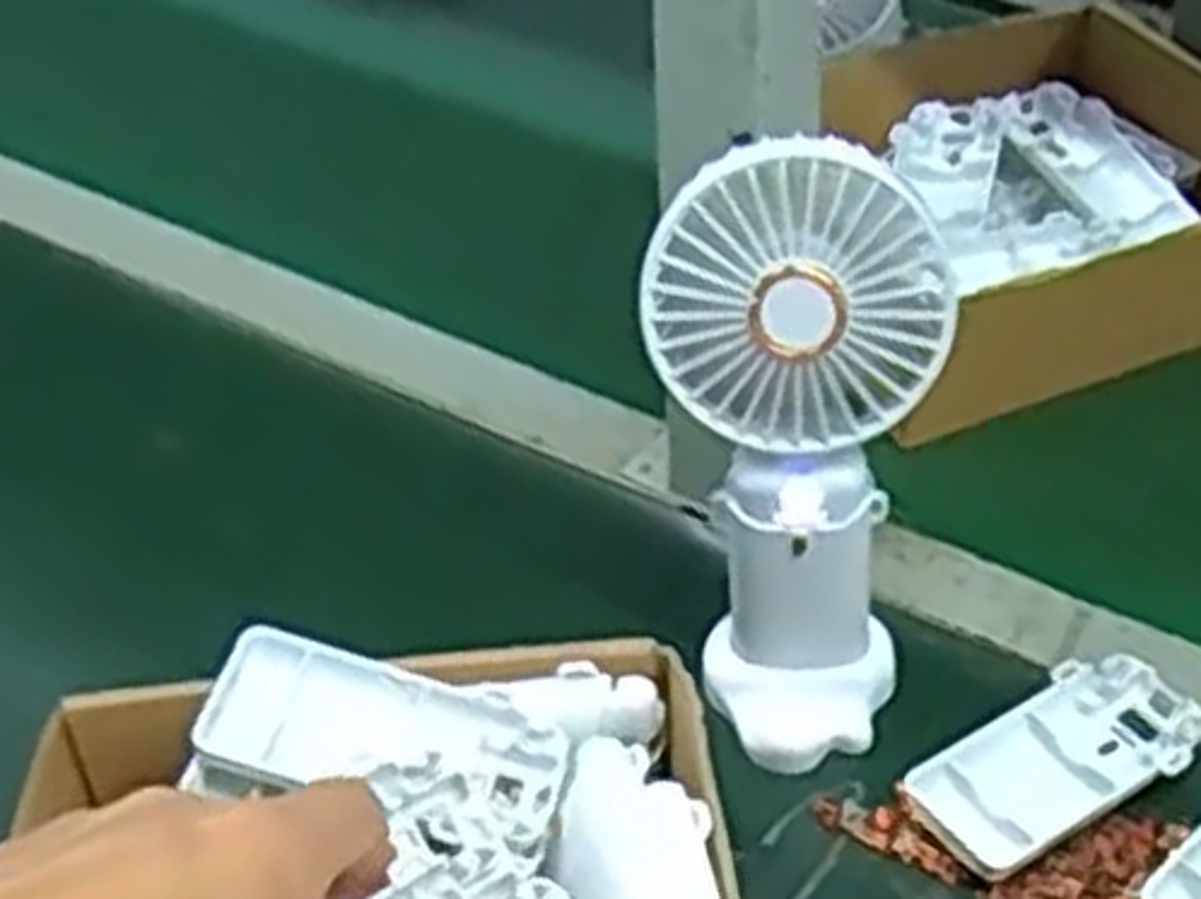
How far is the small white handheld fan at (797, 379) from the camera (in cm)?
52.7
